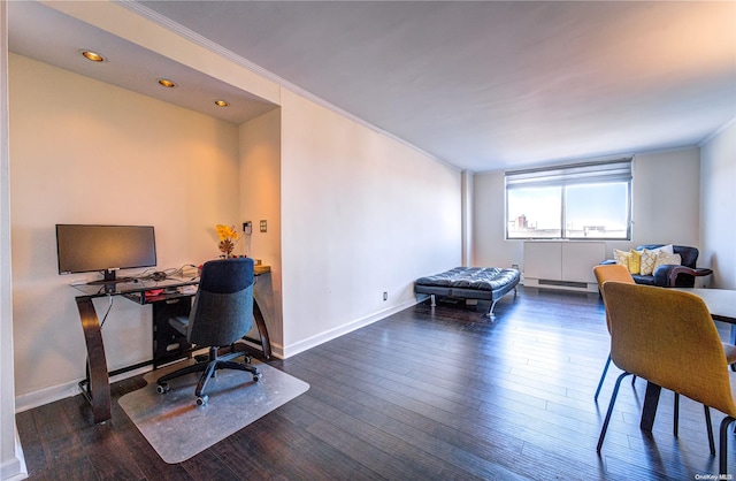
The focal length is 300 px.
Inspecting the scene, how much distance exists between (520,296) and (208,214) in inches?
206

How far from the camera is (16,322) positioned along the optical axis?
204cm

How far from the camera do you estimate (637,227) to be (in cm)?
539

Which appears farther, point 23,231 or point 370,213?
point 370,213

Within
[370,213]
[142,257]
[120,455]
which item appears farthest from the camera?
[370,213]

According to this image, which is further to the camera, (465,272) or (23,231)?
(465,272)

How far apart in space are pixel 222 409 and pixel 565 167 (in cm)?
696

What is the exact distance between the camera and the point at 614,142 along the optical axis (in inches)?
184

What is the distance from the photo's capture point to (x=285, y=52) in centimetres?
234

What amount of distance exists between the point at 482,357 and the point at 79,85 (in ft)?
13.4

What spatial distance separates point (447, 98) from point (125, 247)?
3.32 m

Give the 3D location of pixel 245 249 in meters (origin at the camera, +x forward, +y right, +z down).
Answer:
(3.24, -1.34, 0.09)

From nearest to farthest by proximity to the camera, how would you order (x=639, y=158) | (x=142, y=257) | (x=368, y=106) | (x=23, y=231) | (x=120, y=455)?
(x=120, y=455)
(x=23, y=231)
(x=142, y=257)
(x=368, y=106)
(x=639, y=158)

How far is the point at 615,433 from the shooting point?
174 cm

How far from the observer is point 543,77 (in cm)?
269

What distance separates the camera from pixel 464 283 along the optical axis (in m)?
4.46

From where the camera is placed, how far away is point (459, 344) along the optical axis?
3166 mm

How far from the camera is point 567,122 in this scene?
3.81 m

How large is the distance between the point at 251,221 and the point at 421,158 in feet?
10.5

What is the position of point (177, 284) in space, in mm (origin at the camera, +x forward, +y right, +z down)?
(2264, -1453, 338)

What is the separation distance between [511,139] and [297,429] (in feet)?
15.2

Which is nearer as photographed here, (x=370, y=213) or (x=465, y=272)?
(x=370, y=213)

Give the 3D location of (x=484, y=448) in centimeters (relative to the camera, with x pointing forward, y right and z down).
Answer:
(164, 65, 115)
